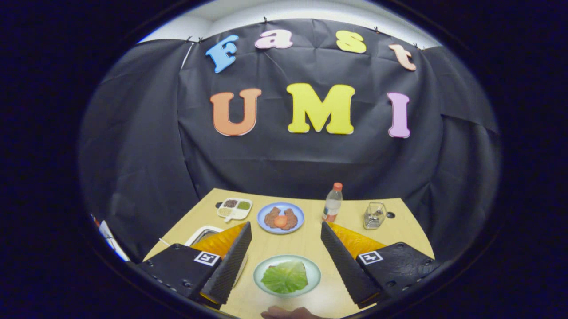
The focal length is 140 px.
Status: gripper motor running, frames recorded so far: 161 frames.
Work out how far the orange cap seen at (338, 186) is from the camera's viewpoint. (in centimeters) Answer in JSON.
=> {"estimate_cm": 46.7}
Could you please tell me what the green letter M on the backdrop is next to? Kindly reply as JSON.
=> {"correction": "The letter M is yellow, not green.", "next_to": ["U", "I"]}
Find the depth of the surface at (250, 65). (in centimeters) Answer in JSON.
=> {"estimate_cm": 62.4}
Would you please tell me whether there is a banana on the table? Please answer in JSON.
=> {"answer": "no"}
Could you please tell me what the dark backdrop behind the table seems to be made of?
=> It seems to be made of fabric.
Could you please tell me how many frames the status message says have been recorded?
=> The status message says 161 frames have been recorded.
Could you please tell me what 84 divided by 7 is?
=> 84 divided by 7 is 12.
